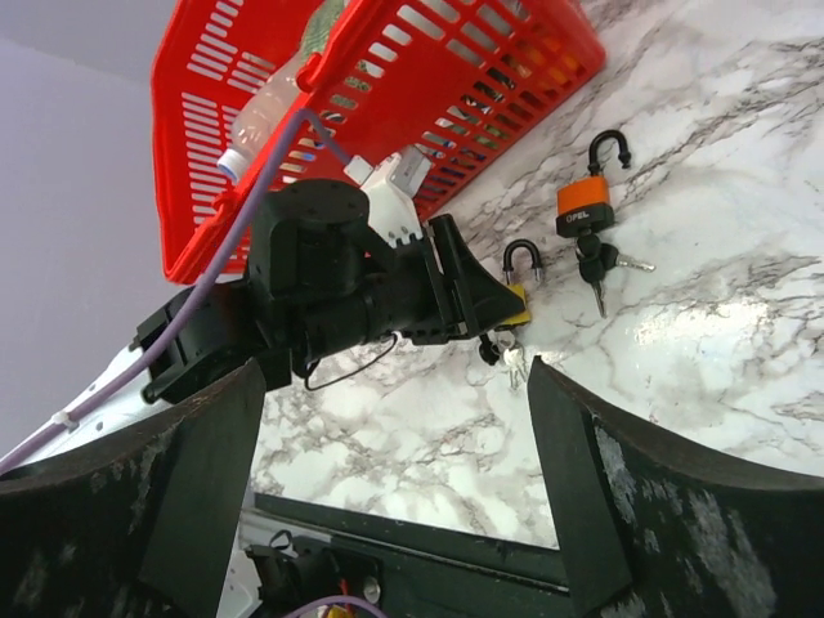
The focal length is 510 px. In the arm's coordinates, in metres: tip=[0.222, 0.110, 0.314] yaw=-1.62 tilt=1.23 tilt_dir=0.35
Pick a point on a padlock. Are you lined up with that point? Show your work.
Padlock: pixel (585, 209)
Where the gripper would land, going straight down: (726, 388)
Offset right in the image ≈ -0.080 m
Offset up in the image ≈ 0.148 m
Image right, in the arm's axes = (cos(yaw), sin(yaw)) = (cos(-1.62), sin(-1.62)) = (-0.049, -0.999)
Image up, in the arm's axes = (-sin(yaw), cos(yaw)) = (0.999, -0.049)
Move = offset right × image right + offset up × image up = -0.080 × (-0.049, -0.999) + 0.148 × (0.999, -0.049) = (0.152, 0.073) m
New position = tip + move = (0.222, 0.110) + (0.152, 0.073) = (0.374, 0.183) m
Distance to move = √(0.152² + 0.073²) = 0.169 m
Lined up (within 0.02 m)? 0.169 ≥ 0.02, so no
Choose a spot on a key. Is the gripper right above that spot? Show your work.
Key: pixel (610, 256)
Where the gripper would land, going straight down: (726, 388)
Offset right in the image ≈ -0.070 m
Offset up in the image ≈ 0.109 m
Image right, in the arm's axes = (cos(yaw), sin(yaw)) = (cos(-1.62), sin(-1.62)) = (-0.049, -0.999)
Image up, in the arm's axes = (-sin(yaw), cos(yaw)) = (0.999, -0.049)
Move = offset right × image right + offset up × image up = -0.070 × (-0.049, -0.999) + 0.109 × (0.999, -0.049) = (0.112, 0.065) m
New position = tip + move = (0.222, 0.110) + (0.112, 0.065) = (0.334, 0.175) m
Distance to move = √(0.112² + 0.065²) = 0.129 m
Lined up (within 0.02 m)? 0.129 ≥ 0.02, so no
